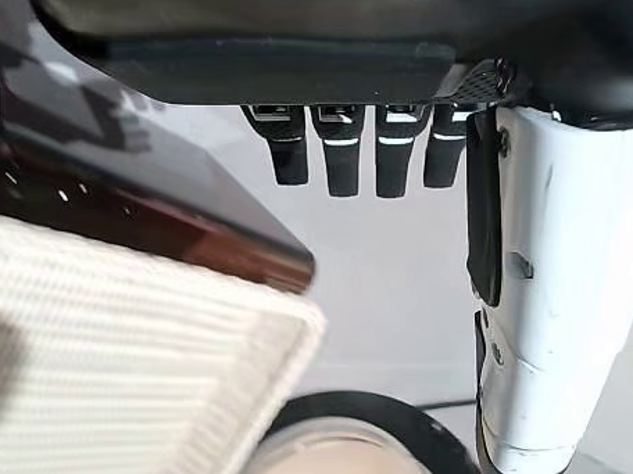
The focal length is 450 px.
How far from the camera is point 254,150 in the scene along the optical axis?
909 mm

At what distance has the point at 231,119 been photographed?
0.854 meters

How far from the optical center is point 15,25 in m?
0.604

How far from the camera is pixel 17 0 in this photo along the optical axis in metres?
0.596

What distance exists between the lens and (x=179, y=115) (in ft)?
2.598

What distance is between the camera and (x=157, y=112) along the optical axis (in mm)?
768

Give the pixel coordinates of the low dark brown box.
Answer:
[139, 198]
